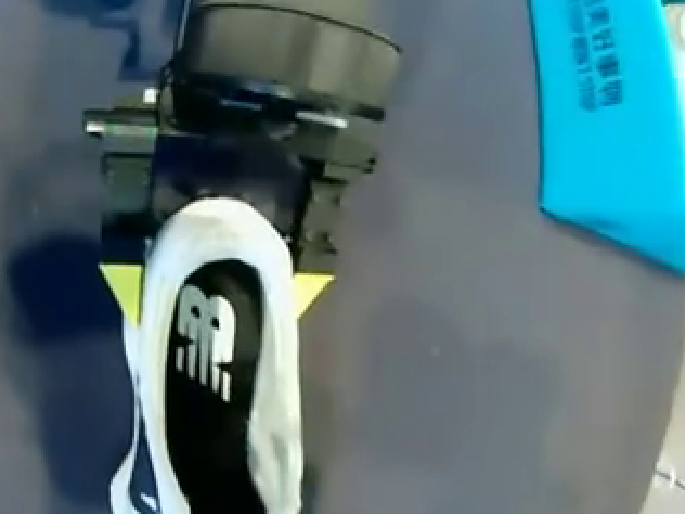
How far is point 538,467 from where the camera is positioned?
37.2cm

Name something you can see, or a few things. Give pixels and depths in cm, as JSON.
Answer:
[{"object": "dark insole", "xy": [215, 378], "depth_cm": 22.4}]

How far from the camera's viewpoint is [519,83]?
1.167 ft

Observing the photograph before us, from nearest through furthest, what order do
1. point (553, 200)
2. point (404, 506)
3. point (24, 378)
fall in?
point (24, 378) → point (404, 506) → point (553, 200)

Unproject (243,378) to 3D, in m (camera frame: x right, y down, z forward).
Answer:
(-0.051, 0.063, 0.229)

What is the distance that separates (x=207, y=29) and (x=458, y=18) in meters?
0.291

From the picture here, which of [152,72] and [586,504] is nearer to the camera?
[152,72]

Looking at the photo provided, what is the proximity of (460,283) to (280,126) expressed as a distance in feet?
0.634

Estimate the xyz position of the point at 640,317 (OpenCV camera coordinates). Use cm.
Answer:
(33.3, 4.2, 42.7)

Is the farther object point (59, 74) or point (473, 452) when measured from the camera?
point (473, 452)

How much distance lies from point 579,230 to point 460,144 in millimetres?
147

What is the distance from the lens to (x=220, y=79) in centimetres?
12.0

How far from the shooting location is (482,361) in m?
0.338

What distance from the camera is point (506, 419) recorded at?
0.351 metres

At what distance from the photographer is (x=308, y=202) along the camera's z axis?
222 mm

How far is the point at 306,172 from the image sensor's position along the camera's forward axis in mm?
217

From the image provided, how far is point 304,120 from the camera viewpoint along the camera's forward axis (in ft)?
0.631

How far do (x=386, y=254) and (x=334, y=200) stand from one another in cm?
8.9
